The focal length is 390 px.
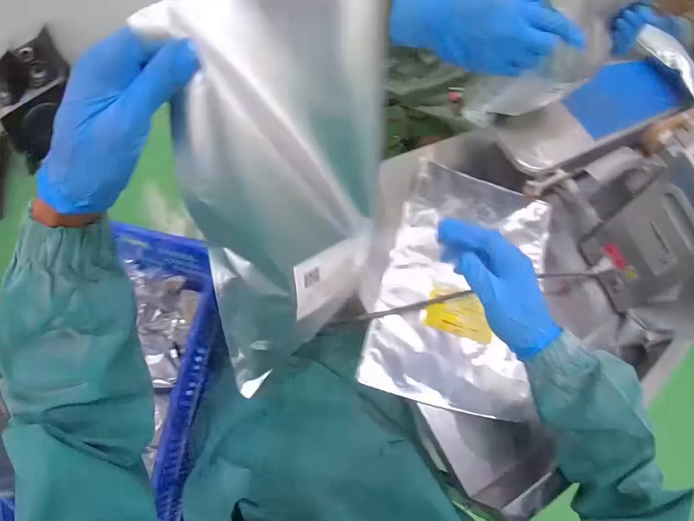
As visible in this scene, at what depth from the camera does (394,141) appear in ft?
3.36

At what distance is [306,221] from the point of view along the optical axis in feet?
0.85

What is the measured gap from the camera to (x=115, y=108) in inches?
5.90

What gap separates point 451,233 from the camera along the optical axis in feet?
1.21

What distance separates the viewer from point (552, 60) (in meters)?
0.30

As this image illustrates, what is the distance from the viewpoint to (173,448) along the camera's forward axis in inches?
20.39

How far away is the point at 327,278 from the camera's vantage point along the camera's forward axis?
0.989 feet

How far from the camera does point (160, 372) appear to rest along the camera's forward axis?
0.67 metres

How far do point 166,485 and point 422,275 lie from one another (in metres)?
0.54

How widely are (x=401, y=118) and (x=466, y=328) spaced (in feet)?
2.15

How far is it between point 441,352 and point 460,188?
24.8cm

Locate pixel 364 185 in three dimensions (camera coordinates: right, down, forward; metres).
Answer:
(0.013, -0.055, 0.279)

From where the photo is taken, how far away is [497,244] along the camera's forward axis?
1.119ft

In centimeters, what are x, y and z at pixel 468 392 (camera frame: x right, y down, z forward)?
(15.0, 16.3, 44.0)

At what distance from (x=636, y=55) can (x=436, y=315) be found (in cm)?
71.3

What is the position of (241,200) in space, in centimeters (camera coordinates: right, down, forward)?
(-6.8, -3.9, 24.0)
